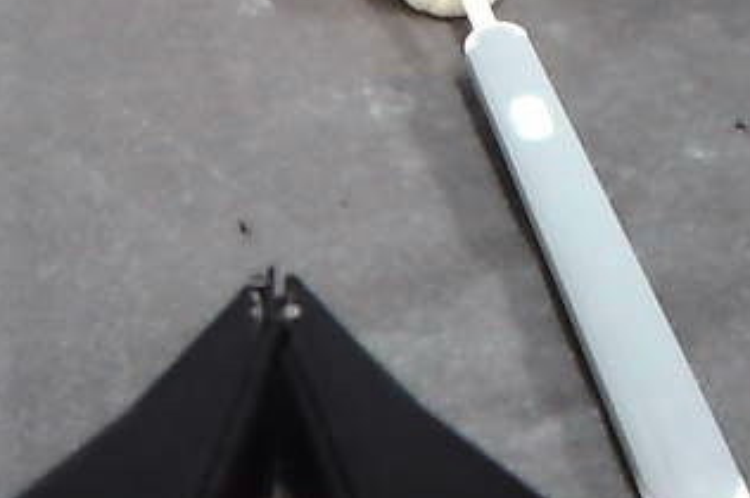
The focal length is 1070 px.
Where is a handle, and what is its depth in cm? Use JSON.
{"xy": [679, 461], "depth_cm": 21.2}
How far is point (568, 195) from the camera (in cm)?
26.4
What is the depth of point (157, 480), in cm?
8.4
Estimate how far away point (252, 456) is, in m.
0.10
